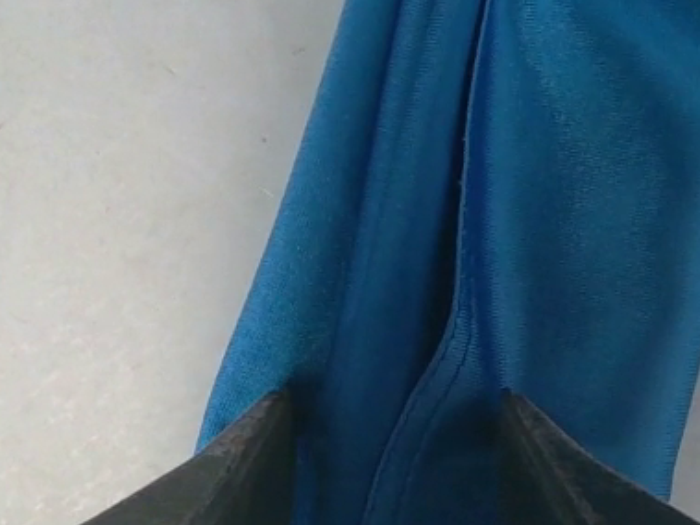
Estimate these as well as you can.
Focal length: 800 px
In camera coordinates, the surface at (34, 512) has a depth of 15.6 cm.
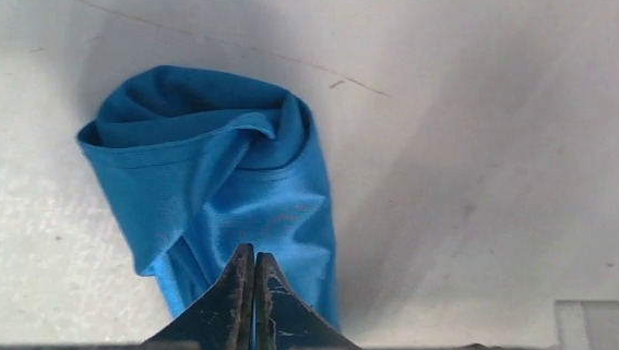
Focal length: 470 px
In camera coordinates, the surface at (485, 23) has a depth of 22.0 cm.
